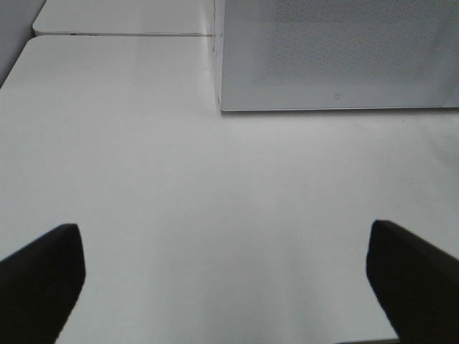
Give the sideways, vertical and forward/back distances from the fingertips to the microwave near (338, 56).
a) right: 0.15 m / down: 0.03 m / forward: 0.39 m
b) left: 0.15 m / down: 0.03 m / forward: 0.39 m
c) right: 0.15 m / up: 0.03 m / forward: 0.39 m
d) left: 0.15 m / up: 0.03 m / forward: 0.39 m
c
